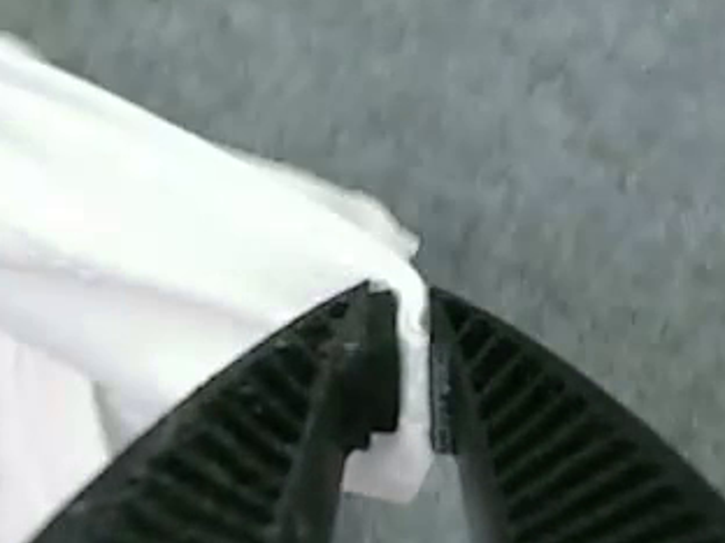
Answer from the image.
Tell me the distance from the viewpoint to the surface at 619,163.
0.336 m
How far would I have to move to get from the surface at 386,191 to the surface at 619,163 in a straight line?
0.080 m
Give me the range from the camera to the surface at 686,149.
0.344 m
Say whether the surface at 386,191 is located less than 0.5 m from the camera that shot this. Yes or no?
yes
